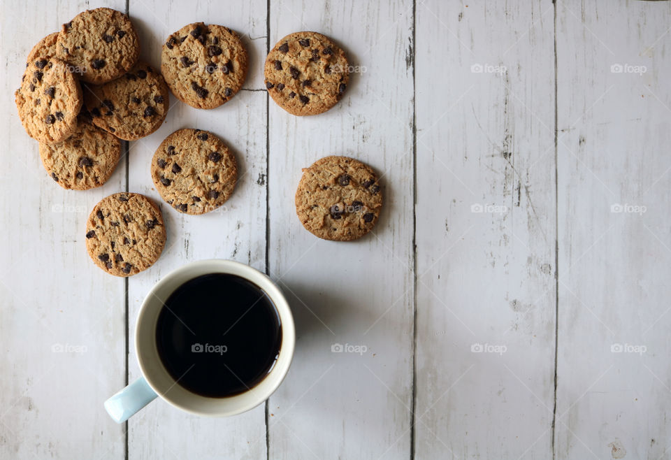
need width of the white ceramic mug Roughly 8.5 centimetres
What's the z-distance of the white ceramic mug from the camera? Roughly 34.0 centimetres
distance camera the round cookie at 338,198 Roughly 38.5 centimetres
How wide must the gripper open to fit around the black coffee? Roughly 7.3 centimetres
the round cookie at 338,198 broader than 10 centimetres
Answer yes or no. No
